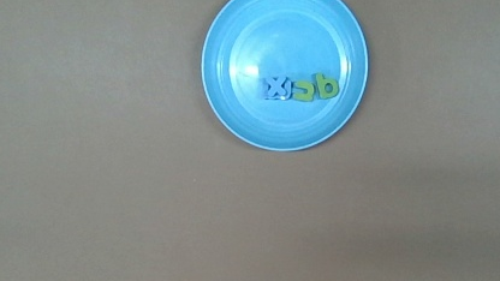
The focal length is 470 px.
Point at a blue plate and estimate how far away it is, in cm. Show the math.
Pixel: (285, 63)
Edge pixels: (202, 65), (367, 65)
Span in the image = 367 − 202 = 165 px
Physical span ≈ 19.7 cm
Distance from the camera = focal length × physical span ÷ span in the image = 470 × 19.7 ÷ 165 = 56.1 cm
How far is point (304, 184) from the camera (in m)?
0.611
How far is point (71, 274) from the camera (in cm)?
65.0
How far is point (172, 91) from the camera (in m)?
0.592
